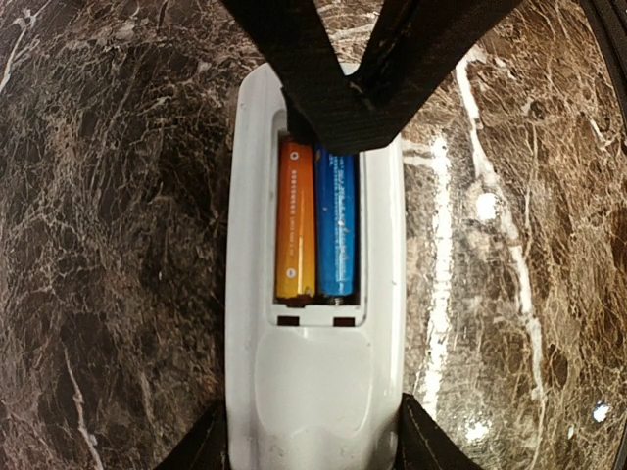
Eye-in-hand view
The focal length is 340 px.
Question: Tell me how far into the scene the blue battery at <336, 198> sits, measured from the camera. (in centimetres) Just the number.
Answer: 8.4

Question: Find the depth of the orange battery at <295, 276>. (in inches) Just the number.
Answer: 3.3

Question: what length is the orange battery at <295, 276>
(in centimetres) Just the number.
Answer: 4.0

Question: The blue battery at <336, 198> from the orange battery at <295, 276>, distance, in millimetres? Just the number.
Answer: 22

